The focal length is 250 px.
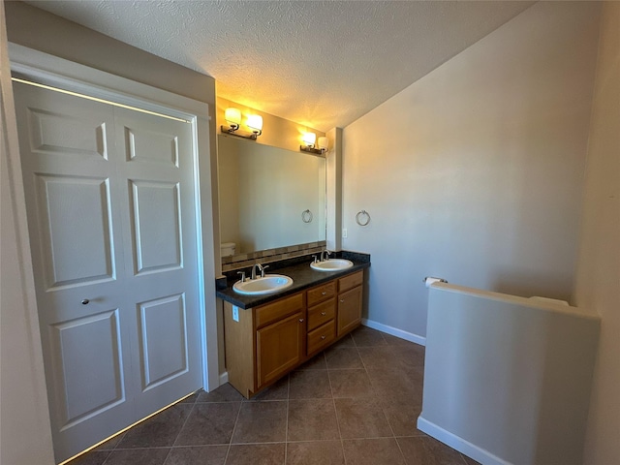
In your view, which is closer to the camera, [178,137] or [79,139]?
[79,139]

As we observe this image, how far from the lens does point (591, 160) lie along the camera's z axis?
155cm

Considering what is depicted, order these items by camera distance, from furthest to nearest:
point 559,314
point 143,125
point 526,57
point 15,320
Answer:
point 526,57
point 143,125
point 559,314
point 15,320

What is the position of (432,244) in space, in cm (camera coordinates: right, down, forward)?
(122, 12, 250)

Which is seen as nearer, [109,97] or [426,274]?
[109,97]

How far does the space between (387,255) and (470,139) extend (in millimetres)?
1364

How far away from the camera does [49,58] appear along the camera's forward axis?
4.02 ft

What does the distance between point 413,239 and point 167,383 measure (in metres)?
2.48

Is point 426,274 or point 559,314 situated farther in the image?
point 426,274

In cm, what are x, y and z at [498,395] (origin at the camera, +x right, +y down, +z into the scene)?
(103, 89, 138)

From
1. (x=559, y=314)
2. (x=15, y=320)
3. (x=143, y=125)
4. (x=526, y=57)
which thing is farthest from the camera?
(x=526, y=57)

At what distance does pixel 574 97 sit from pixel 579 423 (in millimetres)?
2024

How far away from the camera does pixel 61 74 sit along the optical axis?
1264 millimetres

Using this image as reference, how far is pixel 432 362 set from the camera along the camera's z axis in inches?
62.7

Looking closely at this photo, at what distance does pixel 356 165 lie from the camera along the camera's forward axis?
3002mm

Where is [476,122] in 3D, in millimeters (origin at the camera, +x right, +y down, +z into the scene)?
(1435, -950, 2172)

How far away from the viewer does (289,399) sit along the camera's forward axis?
1921 millimetres

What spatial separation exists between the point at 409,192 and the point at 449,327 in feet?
4.88

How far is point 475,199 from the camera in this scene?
221 centimetres

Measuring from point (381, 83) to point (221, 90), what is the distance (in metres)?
1.46

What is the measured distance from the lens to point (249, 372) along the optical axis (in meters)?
1.86

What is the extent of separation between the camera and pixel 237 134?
221 cm

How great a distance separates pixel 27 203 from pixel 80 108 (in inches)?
22.4
